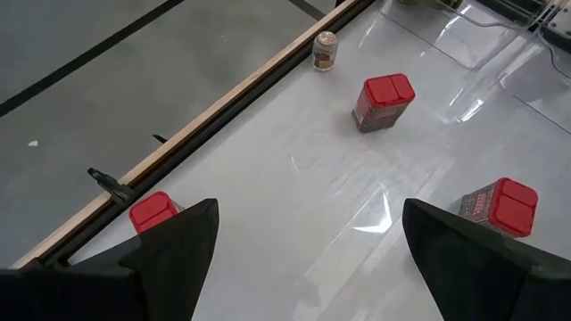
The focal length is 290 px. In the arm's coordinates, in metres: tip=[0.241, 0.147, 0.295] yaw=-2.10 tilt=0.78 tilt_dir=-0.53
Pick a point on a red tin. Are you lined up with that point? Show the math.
Red tin: pixel (153, 212)
Where the gripper would land, going straight down: (296, 272)
Error right in the picture ≈ -0.166 m
Error up in the picture ≈ 0.059 m
Picture right, in the arm's axes = (cos(yaw), sin(yaw)) = (cos(-2.10), sin(-2.10)) = (-0.505, -0.863)
Picture up, in the arm's axes = (-sin(yaw), cos(yaw)) = (0.863, -0.505)
Move = error right · picture right + error up · picture up = -0.166 · (-0.505, -0.863) + 0.059 · (0.863, -0.505) = (0.135, 0.113) m
Target = tip + move = (0.241, 0.147) + (0.135, 0.113) = (0.376, 0.260) m
Distance to move = √(0.135² + 0.113²) = 0.176 m
Lined up (within 0.02 m)? 0.176 ≥ 0.02, so no
